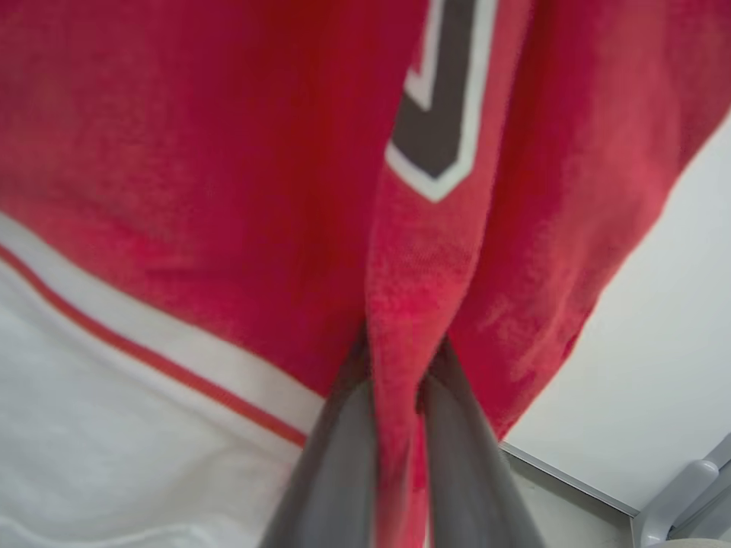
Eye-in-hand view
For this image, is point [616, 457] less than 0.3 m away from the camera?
nope
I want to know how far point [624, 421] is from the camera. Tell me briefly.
The camera is 0.552 m from point [624, 421].
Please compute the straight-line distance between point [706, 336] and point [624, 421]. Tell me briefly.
Straight line: 0.180 m.
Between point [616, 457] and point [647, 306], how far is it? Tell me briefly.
About 0.276 m.
